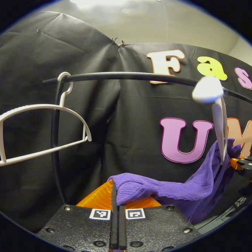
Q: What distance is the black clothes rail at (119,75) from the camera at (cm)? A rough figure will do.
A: 20 cm.
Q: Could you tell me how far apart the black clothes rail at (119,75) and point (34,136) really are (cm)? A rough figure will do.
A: My estimate is 37 cm.
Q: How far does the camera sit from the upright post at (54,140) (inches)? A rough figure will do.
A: Its depth is about 8 in.
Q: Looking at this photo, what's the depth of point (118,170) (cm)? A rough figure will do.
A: That's 69 cm.
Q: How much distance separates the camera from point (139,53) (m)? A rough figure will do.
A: The camera is 0.70 m from point (139,53).
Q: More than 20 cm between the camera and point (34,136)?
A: yes
